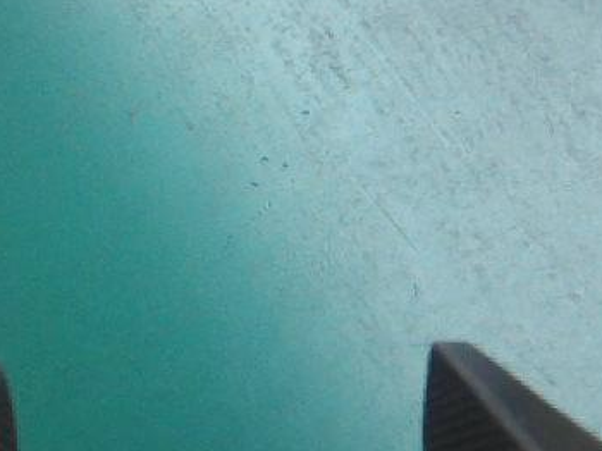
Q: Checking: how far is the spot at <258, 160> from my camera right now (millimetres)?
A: Maybe 402 mm.
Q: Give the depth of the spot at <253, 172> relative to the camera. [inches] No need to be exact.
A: The depth is 16 in.
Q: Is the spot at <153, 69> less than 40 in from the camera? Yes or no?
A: Yes.
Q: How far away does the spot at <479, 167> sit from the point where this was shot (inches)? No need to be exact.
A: About 15 in from the camera.
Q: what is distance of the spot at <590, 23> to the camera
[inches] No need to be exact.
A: 15 in.
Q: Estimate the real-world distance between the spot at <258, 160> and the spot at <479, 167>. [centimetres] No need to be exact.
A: About 10 cm, straight-line.
